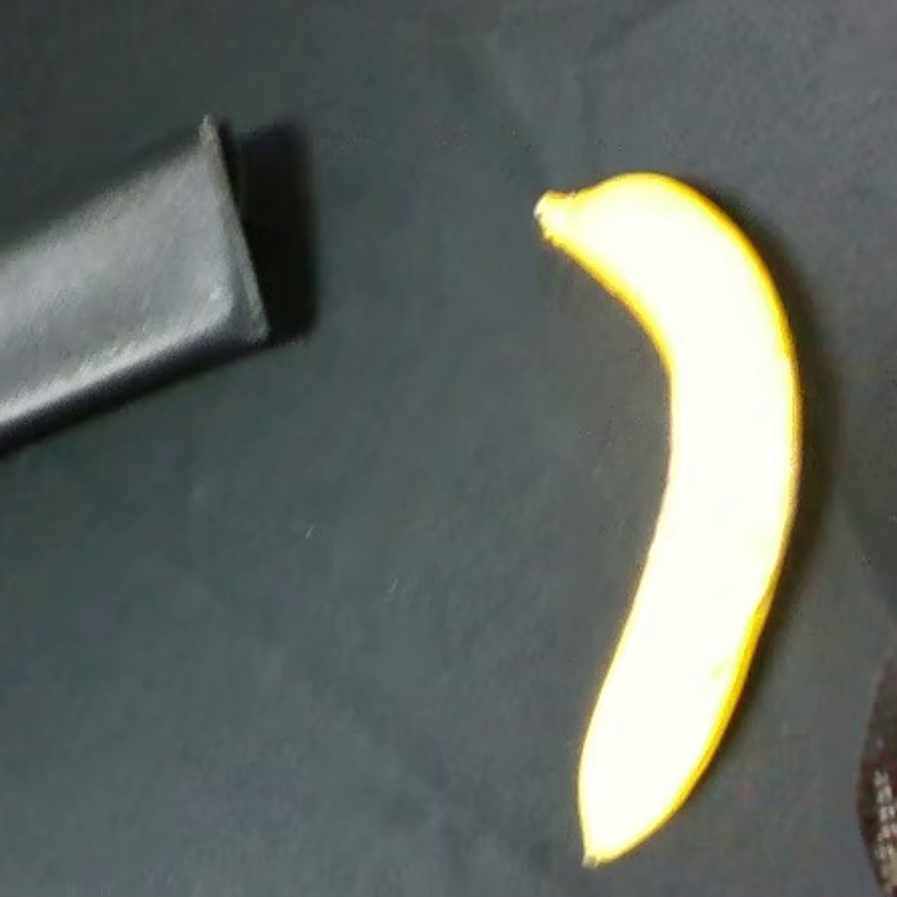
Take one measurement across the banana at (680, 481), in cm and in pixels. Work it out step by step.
Real size ≈ 16.6 cm
Edge pixels: (659, 176), (701, 772)
Size in pixels = √((701 − 659)² + (772 − 176)²) = 597 px
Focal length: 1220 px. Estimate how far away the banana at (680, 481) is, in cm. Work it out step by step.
Distance from the camera = focal length × real size ÷ size in pixels = 1220 × 16.6 ÷ 597 = 33.9 cm
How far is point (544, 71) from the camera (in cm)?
38.7
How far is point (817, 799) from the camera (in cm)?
32.4
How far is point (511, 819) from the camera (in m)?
0.348
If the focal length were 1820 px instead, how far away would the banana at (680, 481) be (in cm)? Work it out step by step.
Distance from the camera = focal length × real size ÷ size in pixels = 1820 × 16.6 ÷ 597 = 50.6 cm
